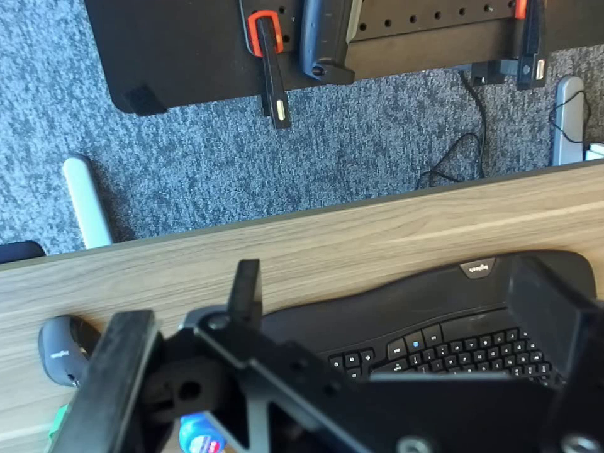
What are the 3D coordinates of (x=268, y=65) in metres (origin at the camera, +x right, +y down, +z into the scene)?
(-0.033, -0.157, 0.450)

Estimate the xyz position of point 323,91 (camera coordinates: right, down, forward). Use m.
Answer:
(0.057, -0.352, 1.201)

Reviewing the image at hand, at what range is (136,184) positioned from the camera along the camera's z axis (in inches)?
48.43

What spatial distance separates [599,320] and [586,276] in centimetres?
57.9

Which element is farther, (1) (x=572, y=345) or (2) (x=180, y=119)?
(2) (x=180, y=119)

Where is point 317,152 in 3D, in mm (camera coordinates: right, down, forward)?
(42, -203, 1261)

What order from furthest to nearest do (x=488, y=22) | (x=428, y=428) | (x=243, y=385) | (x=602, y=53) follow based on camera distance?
(x=602, y=53) > (x=488, y=22) > (x=243, y=385) > (x=428, y=428)

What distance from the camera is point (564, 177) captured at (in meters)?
0.56

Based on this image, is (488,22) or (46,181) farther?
(46,181)

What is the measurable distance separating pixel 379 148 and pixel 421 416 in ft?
4.08

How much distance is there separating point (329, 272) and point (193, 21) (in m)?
0.32

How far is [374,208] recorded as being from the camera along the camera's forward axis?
548mm

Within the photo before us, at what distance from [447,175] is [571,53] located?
1.557 feet

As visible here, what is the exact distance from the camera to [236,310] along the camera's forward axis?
0.402ft

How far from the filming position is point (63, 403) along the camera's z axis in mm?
592

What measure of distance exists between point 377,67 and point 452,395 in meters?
0.44

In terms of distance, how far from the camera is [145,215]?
1.26 metres

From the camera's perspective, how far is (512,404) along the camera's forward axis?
0.288 feet

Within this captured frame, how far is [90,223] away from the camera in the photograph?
1184mm

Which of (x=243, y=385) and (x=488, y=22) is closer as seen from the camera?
(x=243, y=385)

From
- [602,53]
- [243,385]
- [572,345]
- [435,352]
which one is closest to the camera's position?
[243,385]

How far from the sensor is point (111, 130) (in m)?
1.17

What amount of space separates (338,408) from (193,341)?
4.8cm
